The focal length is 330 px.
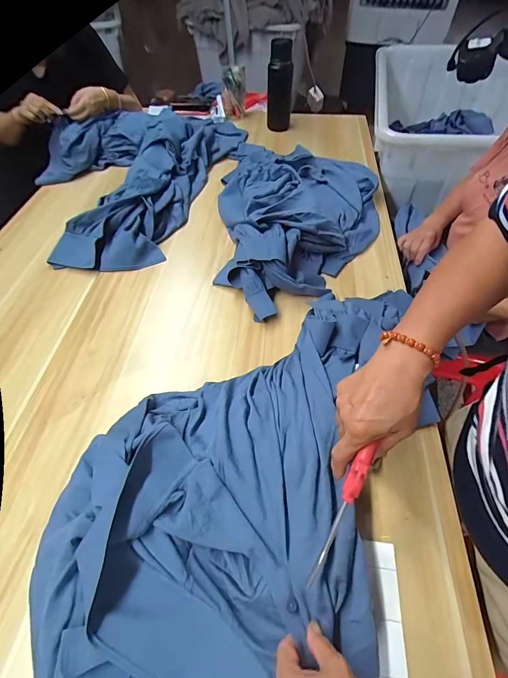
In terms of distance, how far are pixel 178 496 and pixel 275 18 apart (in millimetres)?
2526

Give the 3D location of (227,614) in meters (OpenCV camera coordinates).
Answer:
(-0.030, 0.310, 0.373)

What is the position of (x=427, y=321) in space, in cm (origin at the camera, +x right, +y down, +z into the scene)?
(17.5, -1.8, 33.3)

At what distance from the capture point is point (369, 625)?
36.3cm

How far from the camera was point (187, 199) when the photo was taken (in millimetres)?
893

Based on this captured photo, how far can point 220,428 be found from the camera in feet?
1.504

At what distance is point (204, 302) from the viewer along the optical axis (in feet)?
2.322

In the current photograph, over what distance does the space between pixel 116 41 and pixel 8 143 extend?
1108mm

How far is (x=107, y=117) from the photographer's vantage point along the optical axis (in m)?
0.981

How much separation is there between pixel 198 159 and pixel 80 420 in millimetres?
792

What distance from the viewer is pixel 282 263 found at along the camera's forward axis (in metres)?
0.650

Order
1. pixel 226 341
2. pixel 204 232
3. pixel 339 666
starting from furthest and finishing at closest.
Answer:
pixel 204 232
pixel 226 341
pixel 339 666

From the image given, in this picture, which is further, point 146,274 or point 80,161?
point 80,161

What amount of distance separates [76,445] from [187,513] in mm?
241

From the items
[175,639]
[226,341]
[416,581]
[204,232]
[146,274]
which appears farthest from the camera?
[204,232]

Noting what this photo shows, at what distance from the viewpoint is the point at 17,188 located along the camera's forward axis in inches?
50.28

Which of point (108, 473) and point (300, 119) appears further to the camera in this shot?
point (300, 119)

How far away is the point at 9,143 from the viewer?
1.059 m

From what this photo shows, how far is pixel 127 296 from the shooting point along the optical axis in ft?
2.337

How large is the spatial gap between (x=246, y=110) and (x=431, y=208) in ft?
2.530

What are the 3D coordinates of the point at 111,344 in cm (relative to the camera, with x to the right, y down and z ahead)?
(-27.1, 1.0, 63.3)

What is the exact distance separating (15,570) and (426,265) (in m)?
0.947
